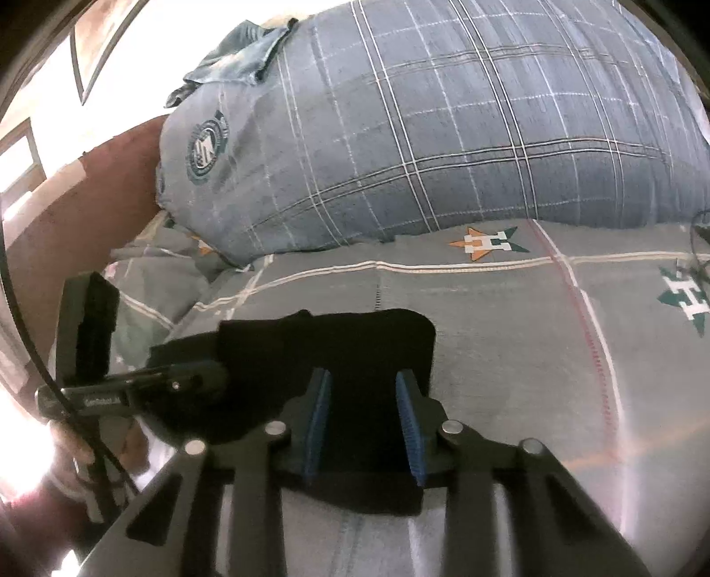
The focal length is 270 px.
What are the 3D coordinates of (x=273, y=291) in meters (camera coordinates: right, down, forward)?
(-0.125, -0.020, 0.380)

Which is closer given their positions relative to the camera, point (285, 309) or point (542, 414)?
point (542, 414)

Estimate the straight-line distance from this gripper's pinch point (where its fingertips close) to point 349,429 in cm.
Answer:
4.3

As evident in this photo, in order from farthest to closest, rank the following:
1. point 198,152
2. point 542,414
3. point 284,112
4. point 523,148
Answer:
point 198,152 → point 284,112 → point 523,148 → point 542,414

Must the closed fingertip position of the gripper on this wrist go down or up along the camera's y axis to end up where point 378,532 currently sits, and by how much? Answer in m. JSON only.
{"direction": "down", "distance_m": 0.099}

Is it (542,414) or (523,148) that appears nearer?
(542,414)

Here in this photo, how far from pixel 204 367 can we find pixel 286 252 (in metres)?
0.36

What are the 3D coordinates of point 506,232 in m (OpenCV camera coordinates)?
(0.193, -0.097, 0.317)

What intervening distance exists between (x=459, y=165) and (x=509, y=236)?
11.7cm

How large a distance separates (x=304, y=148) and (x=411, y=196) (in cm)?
18.9

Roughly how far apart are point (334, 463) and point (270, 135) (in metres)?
0.48

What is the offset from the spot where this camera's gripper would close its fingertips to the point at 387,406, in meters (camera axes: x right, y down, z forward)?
(0.015, 0.024, 0.026)

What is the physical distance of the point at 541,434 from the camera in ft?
0.42

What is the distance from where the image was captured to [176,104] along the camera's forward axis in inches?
18.42

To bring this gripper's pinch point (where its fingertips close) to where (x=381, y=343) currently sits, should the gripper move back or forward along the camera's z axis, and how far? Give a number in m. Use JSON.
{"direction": "forward", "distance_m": 0.057}

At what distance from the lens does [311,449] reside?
0.07 metres

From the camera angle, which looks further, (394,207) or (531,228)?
(394,207)

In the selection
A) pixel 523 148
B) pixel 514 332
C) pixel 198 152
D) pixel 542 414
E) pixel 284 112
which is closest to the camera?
pixel 542 414

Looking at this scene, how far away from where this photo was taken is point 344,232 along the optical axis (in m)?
0.44

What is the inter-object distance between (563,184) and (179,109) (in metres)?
0.82

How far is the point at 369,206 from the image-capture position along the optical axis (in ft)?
1.30

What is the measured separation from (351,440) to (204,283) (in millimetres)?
494

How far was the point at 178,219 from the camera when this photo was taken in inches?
21.36

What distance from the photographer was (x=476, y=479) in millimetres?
55

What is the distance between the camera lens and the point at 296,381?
7.11 inches

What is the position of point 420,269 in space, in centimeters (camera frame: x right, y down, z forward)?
(6.6, -4.0, 29.8)

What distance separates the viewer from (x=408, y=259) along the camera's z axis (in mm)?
324
